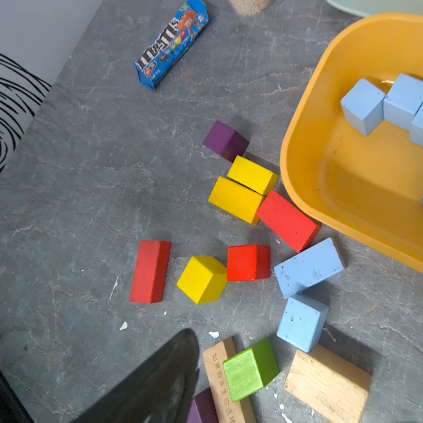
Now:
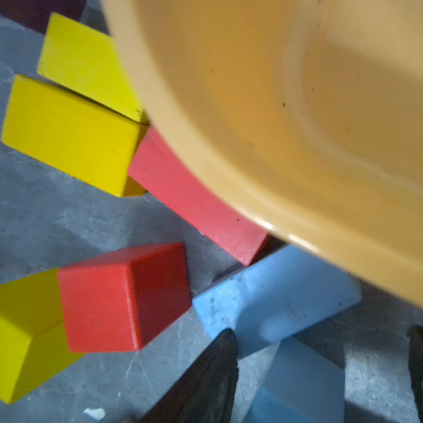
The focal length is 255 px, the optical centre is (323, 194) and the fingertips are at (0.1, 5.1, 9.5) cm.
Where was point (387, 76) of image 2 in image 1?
[360, 181]
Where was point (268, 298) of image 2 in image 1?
[305, 267]
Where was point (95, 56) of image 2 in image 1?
[249, 170]
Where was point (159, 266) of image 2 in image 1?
[264, 253]
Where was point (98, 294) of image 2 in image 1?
[243, 256]
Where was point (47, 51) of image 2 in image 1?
[232, 168]
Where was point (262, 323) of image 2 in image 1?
[302, 278]
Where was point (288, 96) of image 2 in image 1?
[320, 186]
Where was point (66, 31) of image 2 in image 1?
[240, 161]
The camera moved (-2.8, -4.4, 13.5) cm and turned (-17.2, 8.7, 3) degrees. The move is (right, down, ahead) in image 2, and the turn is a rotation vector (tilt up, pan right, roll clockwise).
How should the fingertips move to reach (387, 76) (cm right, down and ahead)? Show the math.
Match in image 1: (360, 181)
Lens distortion: small
Without the rotation = (360, 181) rotated by (17.2, -8.7, -3) degrees = (319, 100)
Disparity in x = 319 − 387 = -68 px
Pixels from centre = 319 − 323 = -4 px
Depth = (focal length × move right − pixels from centre × move ahead) / disparity = (255 × (-2.8) − (-4) × 13.5) / (-68) = (-714 − (-54)) / (-68) = -660 / (-68) = 9.7 cm
Right of the camera ≈ 2.5 cm
Down from the camera ≈ -4.2 cm
Offset = (right, down, depth) − fingertips = (2.5, -4.2, 9.7) − (0.1, 5.1, 9.5) = (2.4, -9.3, 0.2) cm
Between the fingers? no
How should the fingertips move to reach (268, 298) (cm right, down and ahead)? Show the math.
Match in image 1: (305, 267)
Lens distortion: small
Without the rotation = (305, 267) rotated by (17.2, -8.7, -3) degrees = (268, 191)
Disparity in y = 191 − 298 = -107 px
Pixels from centre = 191 − 194 = -3 px
Depth = (focal length × move down − pixels from centre × move ahead) / disparity = (255 × (-4.4) − (-3) × 13.5) / (-107) = (-1122 − (-40.5)) / (-107) = -1081.5 / (-107) = 10.1 cm
Right of the camera ≈ -2.2 cm
Down from the camera ≈ 3.9 cm
Offset = (right, down, depth) − fingertips = (-2.2, 3.9, 10.1) − (0.1, 5.1, 9.5) = (-2.3, -1.2, 0.6) cm
Between the fingers? maybe
